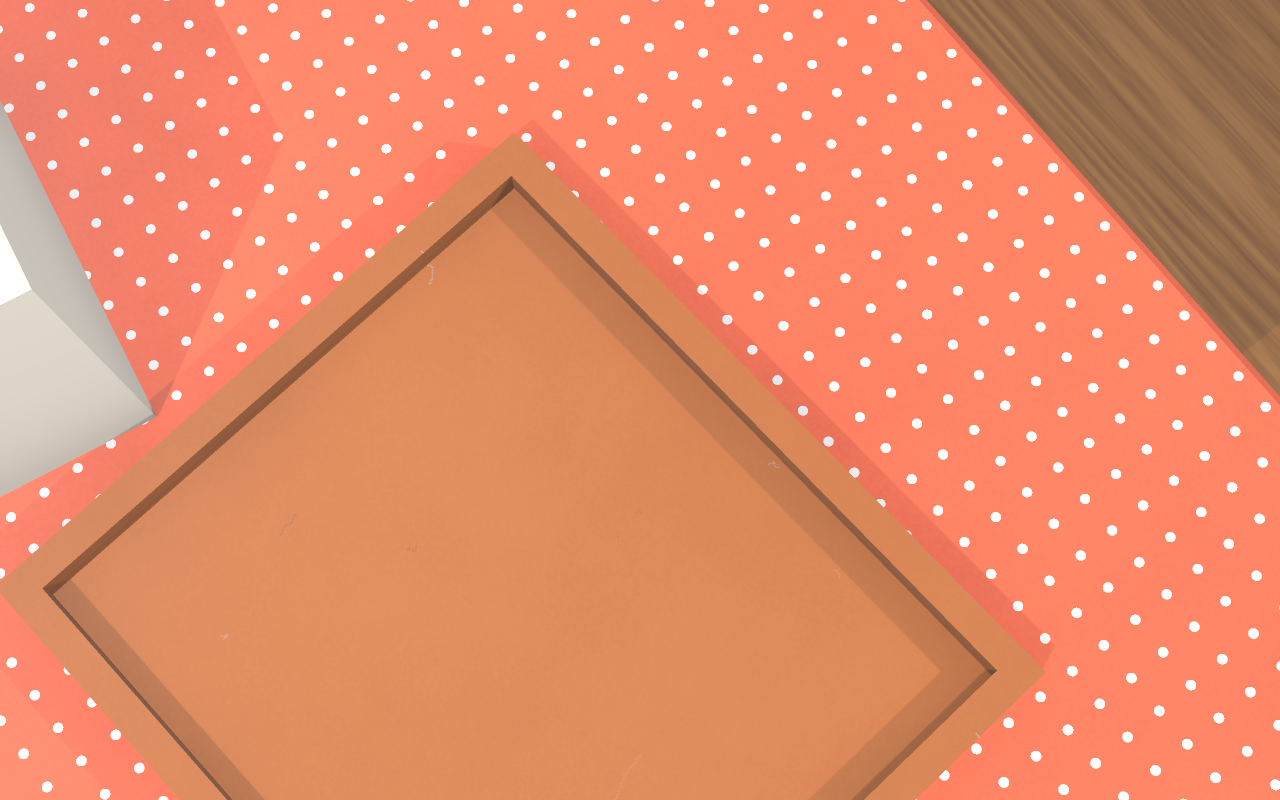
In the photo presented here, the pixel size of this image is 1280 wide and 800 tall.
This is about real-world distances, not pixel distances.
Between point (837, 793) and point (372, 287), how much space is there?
13.4cm

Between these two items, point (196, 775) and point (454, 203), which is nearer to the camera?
point (196, 775)

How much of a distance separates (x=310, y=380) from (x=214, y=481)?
0.027m

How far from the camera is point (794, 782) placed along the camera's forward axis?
0.417 m

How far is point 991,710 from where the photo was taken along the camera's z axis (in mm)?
412

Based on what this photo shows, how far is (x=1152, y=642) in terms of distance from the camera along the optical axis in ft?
1.394

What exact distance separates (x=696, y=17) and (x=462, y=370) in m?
0.090

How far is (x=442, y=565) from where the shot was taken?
1.406ft

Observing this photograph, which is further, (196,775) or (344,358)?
(344,358)

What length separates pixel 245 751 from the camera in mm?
420

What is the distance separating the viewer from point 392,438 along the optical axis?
1.427 ft

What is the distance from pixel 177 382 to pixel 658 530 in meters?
0.102

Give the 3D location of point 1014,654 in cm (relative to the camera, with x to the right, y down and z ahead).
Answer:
(7.1, 4.8, 41.4)

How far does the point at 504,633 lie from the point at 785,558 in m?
0.056

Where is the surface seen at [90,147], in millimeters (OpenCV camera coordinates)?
(-114, -52, 455)

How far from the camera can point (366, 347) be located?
0.440 metres

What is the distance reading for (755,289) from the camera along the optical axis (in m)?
0.444

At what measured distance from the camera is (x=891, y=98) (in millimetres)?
454

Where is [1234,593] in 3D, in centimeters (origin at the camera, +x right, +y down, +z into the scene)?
(11.6, 3.8, 42.7)

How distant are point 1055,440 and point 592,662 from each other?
4.00 inches
